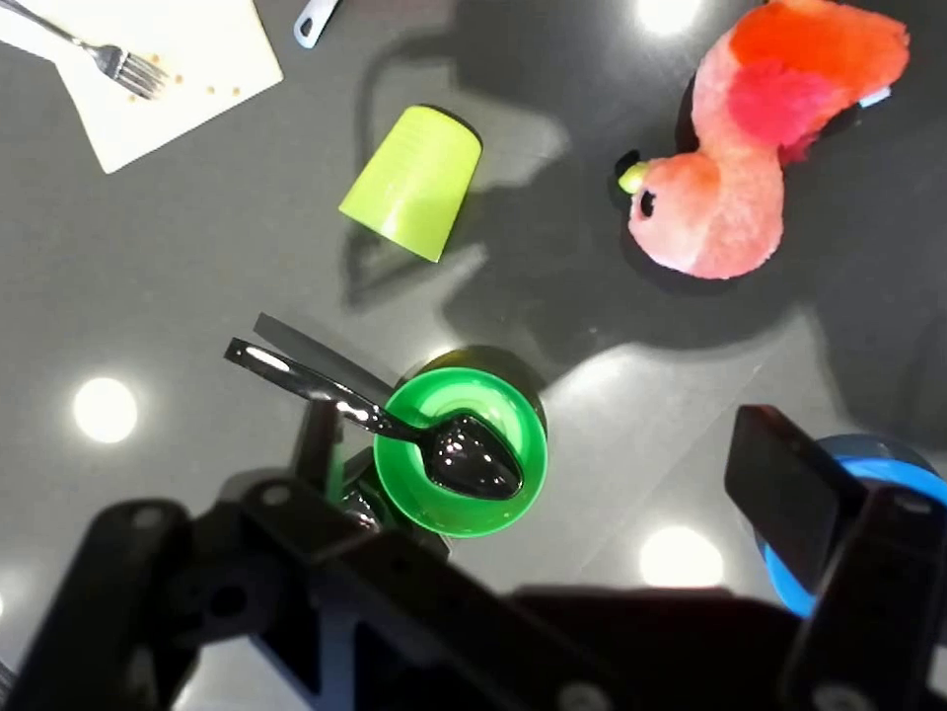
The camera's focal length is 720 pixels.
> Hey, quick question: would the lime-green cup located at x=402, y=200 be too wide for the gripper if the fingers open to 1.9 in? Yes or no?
yes
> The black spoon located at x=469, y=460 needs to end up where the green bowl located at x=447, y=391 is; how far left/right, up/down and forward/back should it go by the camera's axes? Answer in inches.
left by 0.6 in, then up by 1.9 in, then forward by 0.4 in
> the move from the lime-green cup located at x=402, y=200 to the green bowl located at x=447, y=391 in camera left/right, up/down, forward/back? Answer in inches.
right by 1.3 in, then down by 4.9 in, then forward by 3.0 in
